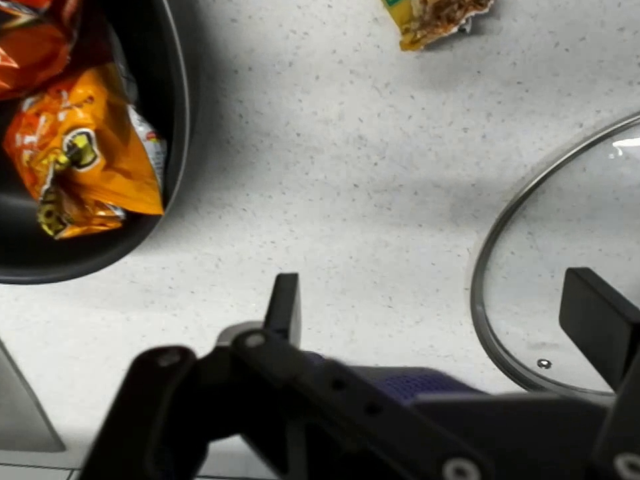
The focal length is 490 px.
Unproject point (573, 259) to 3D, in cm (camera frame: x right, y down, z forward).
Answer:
(16.9, 1.3, 32.0)

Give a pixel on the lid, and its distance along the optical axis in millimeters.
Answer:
(484, 259), 327 millimeters

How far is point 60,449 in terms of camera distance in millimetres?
552

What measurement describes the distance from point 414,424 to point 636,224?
0.946 ft

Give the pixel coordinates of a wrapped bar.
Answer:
[436, 17]

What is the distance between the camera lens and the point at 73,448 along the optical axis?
1.807ft

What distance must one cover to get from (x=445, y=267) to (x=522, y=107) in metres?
0.12

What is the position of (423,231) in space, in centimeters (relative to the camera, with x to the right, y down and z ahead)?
(7.0, -0.6, 32.5)

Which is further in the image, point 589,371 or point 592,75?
point 589,371

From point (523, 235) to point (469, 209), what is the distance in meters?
0.04

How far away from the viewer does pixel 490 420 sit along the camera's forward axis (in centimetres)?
9.1

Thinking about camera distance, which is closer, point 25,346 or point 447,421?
point 447,421

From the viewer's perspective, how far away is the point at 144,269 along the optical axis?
0.38 meters

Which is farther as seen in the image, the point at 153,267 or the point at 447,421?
the point at 153,267

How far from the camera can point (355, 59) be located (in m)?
0.27

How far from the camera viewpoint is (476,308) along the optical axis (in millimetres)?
347

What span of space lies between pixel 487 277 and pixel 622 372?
8.51 inches

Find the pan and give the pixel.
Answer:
(175, 153)

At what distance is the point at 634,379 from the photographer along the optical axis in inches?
3.58

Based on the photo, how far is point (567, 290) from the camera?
0.509ft
